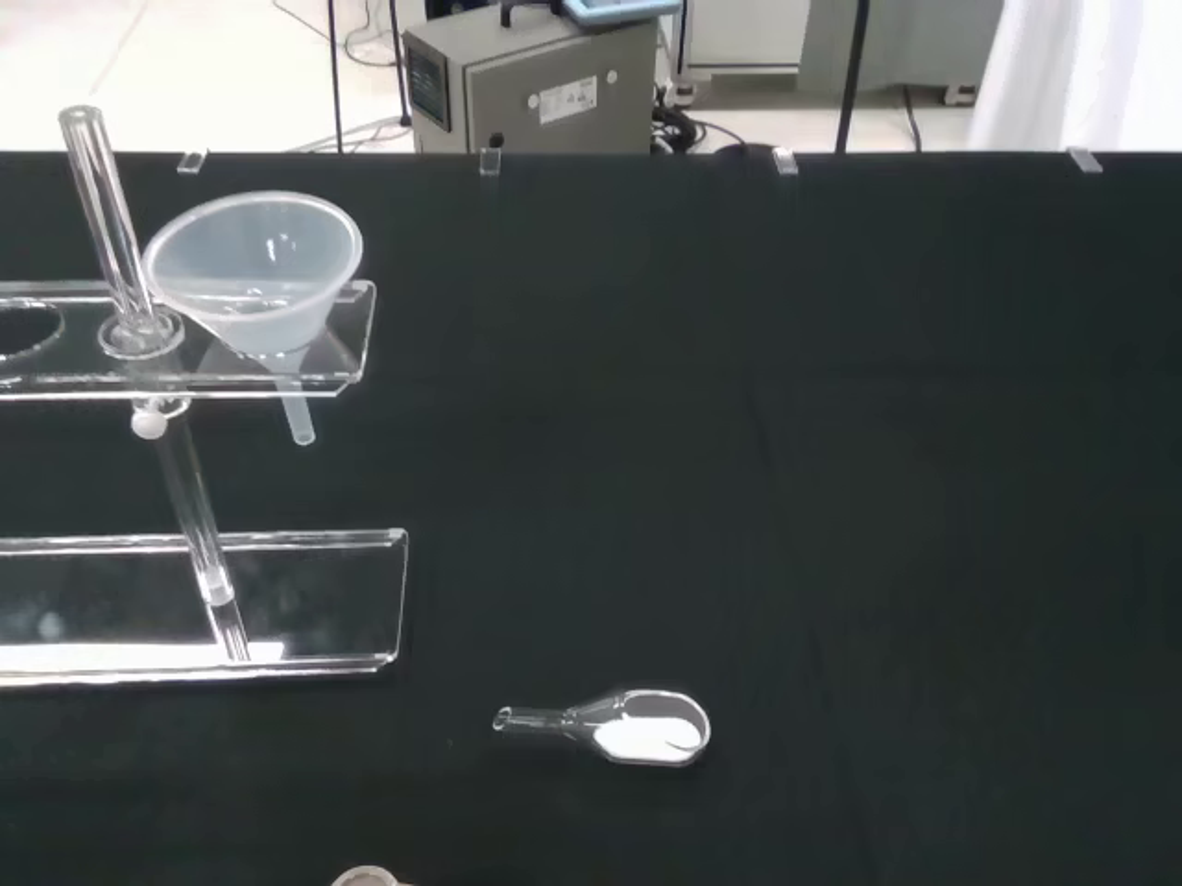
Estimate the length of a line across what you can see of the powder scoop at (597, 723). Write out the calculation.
True span ≈ 10.6 cm
Opposite edges: (498, 715), (710, 732)
Apparent span = √((710 - 498)² + (732 - 715)²) = 213 px
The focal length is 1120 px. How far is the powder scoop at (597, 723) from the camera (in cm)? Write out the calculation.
Distance from the camera = focal length · true span / apparent span = 1120 · 10.6 / 213 = 55.7 cm
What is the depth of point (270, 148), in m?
2.447
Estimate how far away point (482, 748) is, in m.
0.555
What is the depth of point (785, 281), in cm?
88.3
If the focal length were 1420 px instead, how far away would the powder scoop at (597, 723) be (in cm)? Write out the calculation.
Distance from the camera = focal length · true span / apparent span = 1420 · 10.6 / 213 = 70.7 cm
